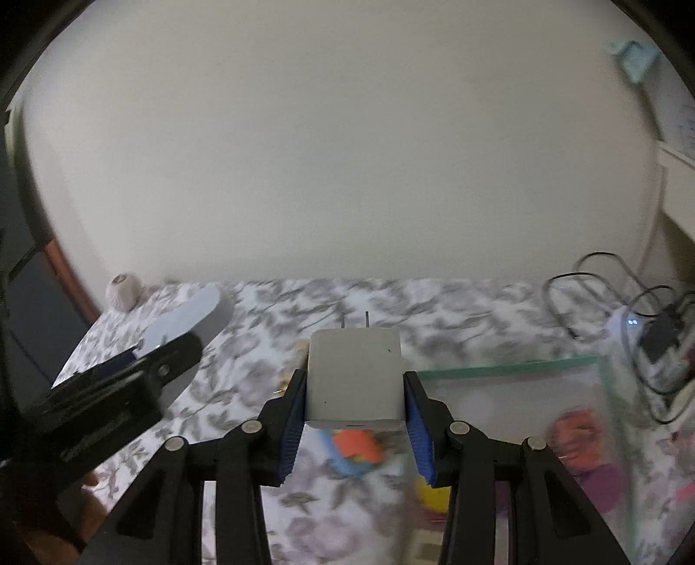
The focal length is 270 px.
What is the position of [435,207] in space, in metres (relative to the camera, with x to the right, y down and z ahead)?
(0.122, -0.145, 0.359)

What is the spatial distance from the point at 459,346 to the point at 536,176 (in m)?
0.27

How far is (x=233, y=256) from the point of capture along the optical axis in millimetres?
513

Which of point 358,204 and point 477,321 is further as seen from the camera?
point 358,204

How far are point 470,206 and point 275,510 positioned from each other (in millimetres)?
444

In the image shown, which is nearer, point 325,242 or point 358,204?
point 358,204

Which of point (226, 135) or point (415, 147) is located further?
point (226, 135)

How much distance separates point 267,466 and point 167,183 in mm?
599

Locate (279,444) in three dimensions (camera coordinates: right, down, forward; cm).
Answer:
(-2.1, 4.0, 6.8)

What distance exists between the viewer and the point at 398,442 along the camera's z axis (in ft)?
0.74

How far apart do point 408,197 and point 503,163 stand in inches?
5.99

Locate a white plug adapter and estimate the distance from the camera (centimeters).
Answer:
(354, 378), 10.4 centimeters

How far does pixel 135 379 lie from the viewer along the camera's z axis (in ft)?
0.23

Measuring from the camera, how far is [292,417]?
0.08 metres

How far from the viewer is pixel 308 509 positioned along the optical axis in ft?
0.62

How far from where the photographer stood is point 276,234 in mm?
454

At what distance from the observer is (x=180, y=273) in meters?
0.59

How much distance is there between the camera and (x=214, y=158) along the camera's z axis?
1.230 ft
